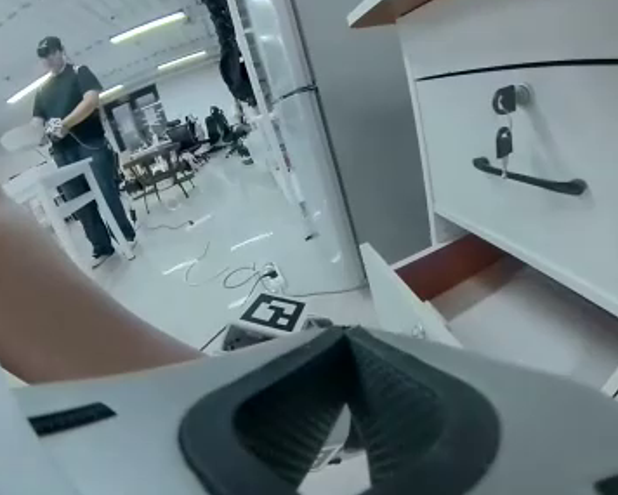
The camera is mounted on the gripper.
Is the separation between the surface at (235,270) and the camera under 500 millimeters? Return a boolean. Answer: false
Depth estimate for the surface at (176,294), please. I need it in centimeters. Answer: 130.9 centimeters
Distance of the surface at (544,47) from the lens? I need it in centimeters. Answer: 10.4 centimeters
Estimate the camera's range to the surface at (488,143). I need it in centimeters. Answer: 20.1 centimeters
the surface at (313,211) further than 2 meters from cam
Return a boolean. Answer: false
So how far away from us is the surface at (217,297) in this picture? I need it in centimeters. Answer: 117.7 centimeters
